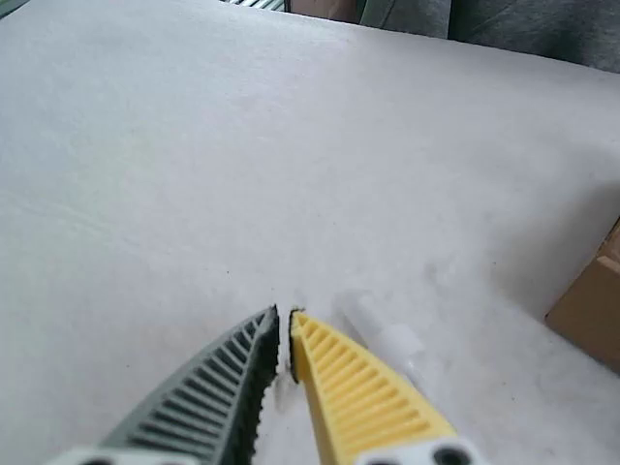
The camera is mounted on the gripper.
- What's the distance to the box at 593,308 from the camera position (cm)?
- approx. 17.6 cm
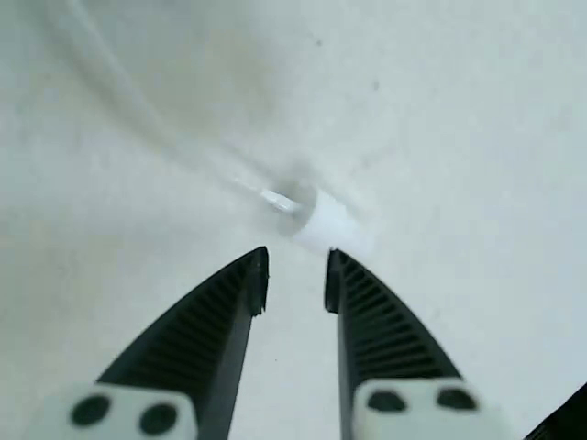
- What's the distance to the spot at pixel 263,391 from the camera position (cm)?
- approx. 23.2 cm
